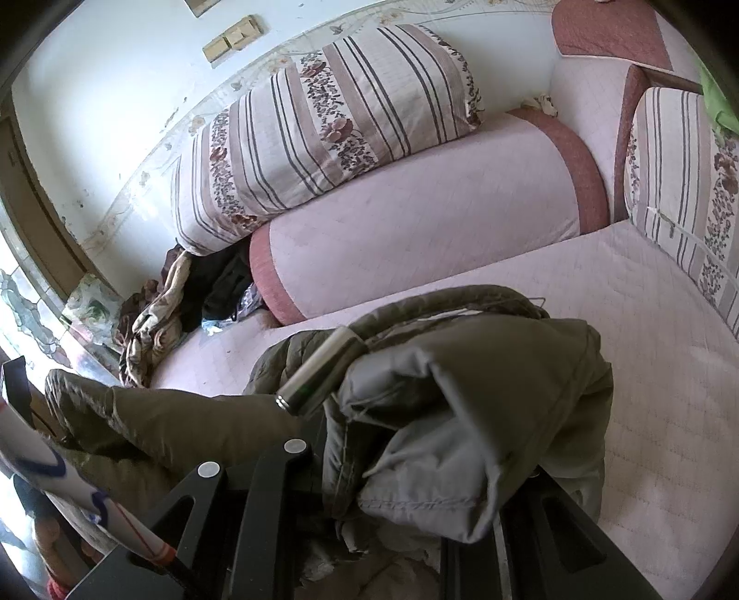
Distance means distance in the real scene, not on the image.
Determine the distance from pixel (451, 246) to pixel (266, 381). No need to be exact. Use a full sentence.
Pixel (451, 246) and pixel (266, 381) sit about 40 cm from each other.
Determine the distance from pixel (134, 374) to pixel (505, 183). No need to be exact. Use a full sentence.
Pixel (134, 374) and pixel (505, 183) sit about 109 cm from each other.
Determine the distance from pixel (558, 248) to pixel (252, 153). No need to be exact. Use a full sentence.
Pixel (558, 248) and pixel (252, 153) sit about 65 cm from each other.
please estimate depth for pixel (266, 381)
No need to be exact. Use a full sentence.
Looking through the camera, pixel (266, 381) is about 31 cm away.
